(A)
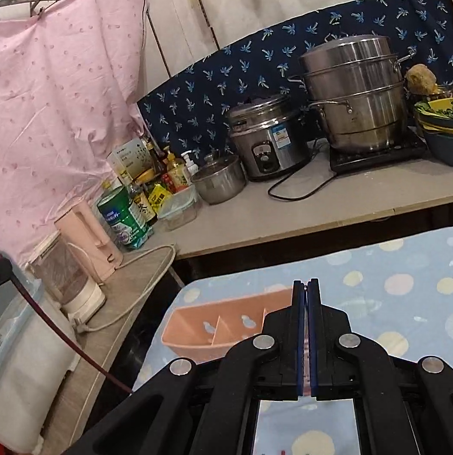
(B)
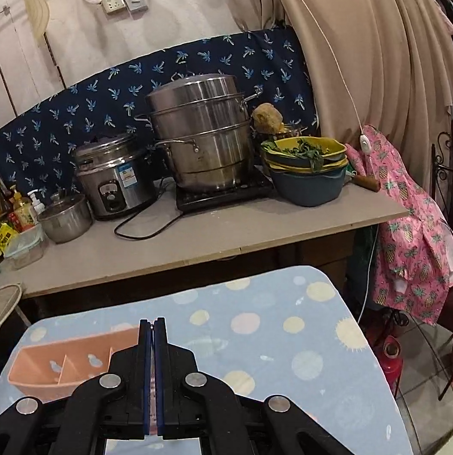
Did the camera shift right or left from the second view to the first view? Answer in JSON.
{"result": "left"}
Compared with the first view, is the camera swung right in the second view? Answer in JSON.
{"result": "yes"}
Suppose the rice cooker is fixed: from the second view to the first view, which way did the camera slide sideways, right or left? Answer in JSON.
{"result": "left"}
